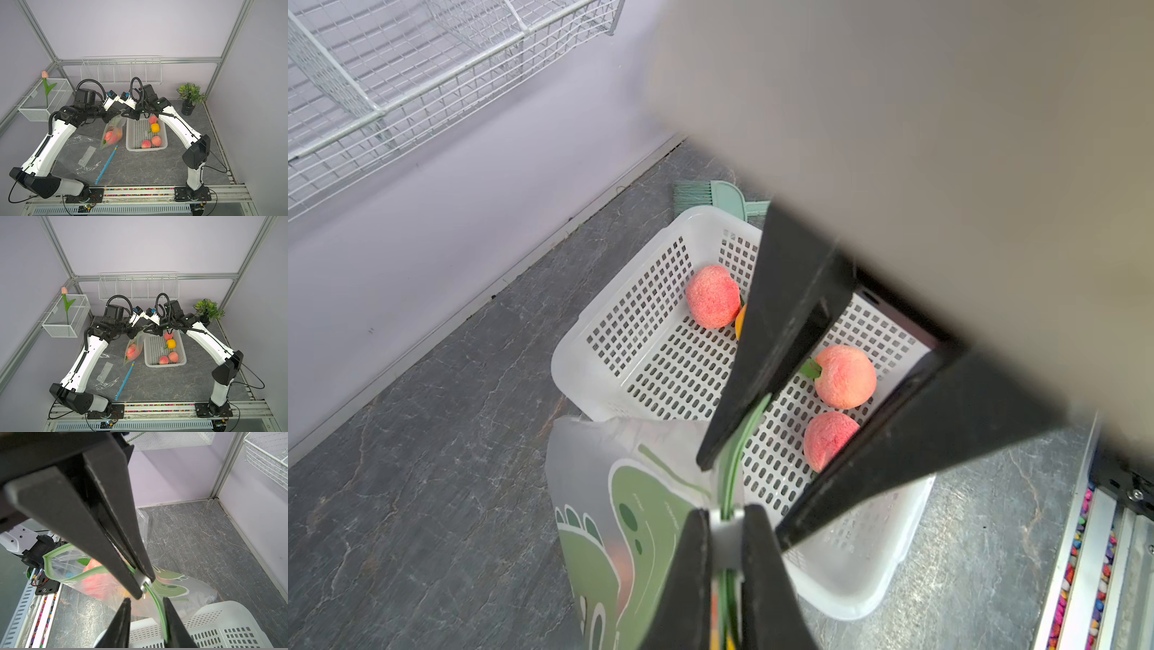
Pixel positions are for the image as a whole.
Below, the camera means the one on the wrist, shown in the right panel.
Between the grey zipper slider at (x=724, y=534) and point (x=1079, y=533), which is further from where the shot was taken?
point (x=1079, y=533)
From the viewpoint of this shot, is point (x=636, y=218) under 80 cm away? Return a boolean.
true
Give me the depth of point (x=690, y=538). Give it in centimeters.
approximately 8.1 cm
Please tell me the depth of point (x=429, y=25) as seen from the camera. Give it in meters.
approximately 0.352 m
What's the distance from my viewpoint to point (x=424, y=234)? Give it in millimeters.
approximately 446 mm
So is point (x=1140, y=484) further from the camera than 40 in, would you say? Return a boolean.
false
